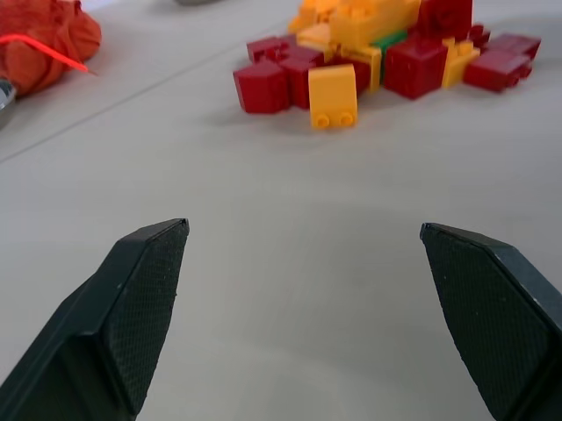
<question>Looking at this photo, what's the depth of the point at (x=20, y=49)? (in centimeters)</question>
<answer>36.4cm</answer>
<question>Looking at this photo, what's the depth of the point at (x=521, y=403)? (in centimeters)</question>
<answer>6.2cm</answer>
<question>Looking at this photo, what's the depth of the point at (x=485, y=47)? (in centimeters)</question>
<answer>26.5cm</answer>
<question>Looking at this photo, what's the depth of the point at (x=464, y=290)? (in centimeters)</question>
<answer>7.9cm</answer>
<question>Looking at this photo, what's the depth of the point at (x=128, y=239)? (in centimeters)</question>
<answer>7.6cm</answer>
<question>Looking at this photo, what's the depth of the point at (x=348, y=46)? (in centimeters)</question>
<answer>26.6cm</answer>
